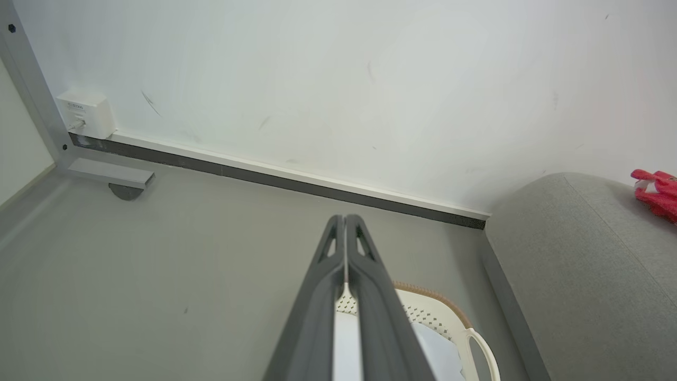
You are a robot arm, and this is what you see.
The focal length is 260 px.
Find the distance between the pale sheet at pixel (431, 343) and the camera. Report lengths in mm.
460

which is deeper the surface at (302, 153) or the basket at pixel (450, 317)
surface at (302, 153)

What depth does the camera see the surface at (121, 76) at? Report lengths in mm.
551

What is the Euclidean distance between the pale sheet at pixel (431, 343) and the basket at pixel (450, 317)? Report lengths in mm.
62

